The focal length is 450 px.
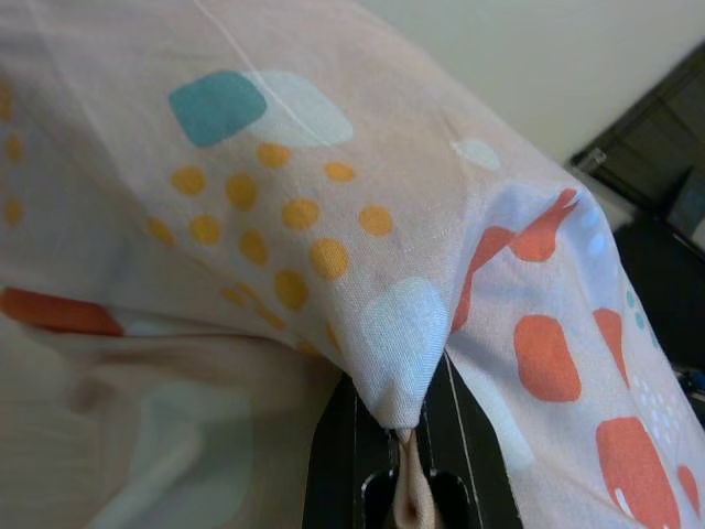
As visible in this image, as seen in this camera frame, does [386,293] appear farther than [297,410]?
No

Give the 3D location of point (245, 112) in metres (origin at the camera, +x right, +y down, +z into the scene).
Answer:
(-0.022, -0.029, 0.087)

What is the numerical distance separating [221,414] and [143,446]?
21mm

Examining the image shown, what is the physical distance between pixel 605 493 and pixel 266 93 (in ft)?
0.37

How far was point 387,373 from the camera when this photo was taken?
0.236 ft

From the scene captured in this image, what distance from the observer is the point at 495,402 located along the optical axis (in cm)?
10.1

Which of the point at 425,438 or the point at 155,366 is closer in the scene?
the point at 425,438

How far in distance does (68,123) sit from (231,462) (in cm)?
8.1

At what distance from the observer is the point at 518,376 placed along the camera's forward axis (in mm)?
105

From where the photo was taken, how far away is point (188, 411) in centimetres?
10.2

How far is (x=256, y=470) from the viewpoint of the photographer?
0.10 meters

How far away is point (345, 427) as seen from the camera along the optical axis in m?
0.07

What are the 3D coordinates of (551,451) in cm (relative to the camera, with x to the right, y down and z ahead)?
(4.3, 4.2, 10.0)

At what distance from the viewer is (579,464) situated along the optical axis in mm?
101

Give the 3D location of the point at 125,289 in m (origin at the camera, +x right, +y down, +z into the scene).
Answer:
(-0.060, 0.007, 0.114)

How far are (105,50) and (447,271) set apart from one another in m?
0.09

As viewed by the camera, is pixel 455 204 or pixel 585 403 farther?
pixel 585 403

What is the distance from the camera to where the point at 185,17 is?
0.10 meters

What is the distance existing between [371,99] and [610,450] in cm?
10.1

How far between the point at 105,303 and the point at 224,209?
0.06 meters

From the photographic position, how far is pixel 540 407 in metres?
0.10
